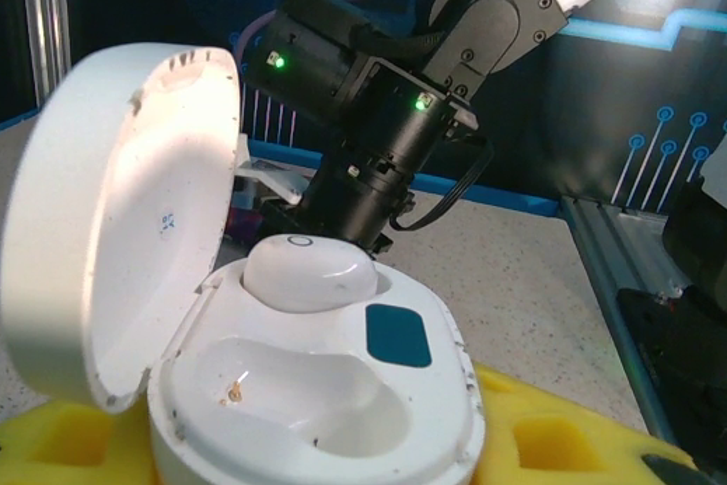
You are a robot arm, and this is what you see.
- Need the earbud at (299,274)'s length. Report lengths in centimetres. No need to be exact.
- About 2 cm.
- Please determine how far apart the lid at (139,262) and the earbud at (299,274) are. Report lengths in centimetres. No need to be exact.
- About 2 cm.
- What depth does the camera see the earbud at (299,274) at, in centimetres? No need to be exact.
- About 8 cm.
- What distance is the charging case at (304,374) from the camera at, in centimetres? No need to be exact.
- About 6 cm.
